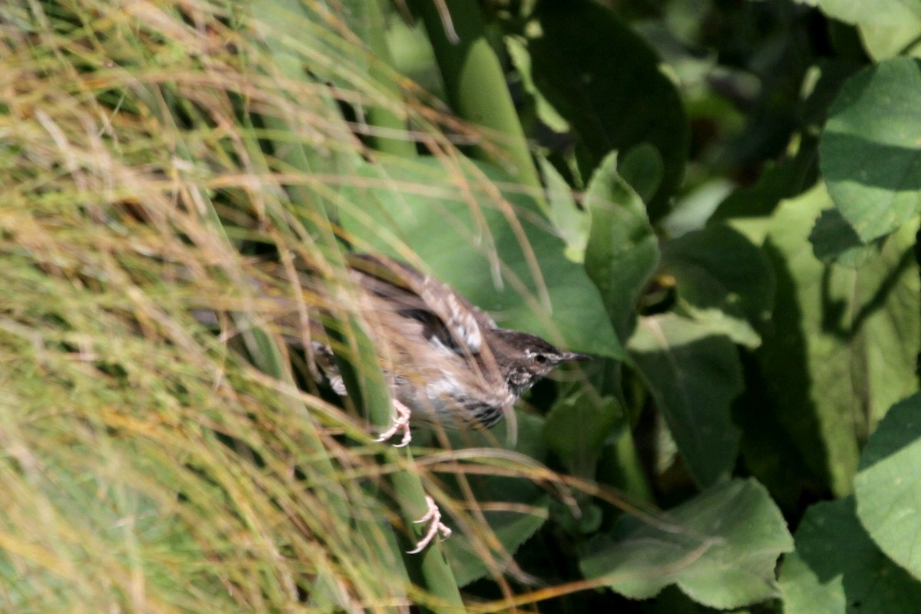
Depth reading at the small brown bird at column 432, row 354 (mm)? about 540 mm
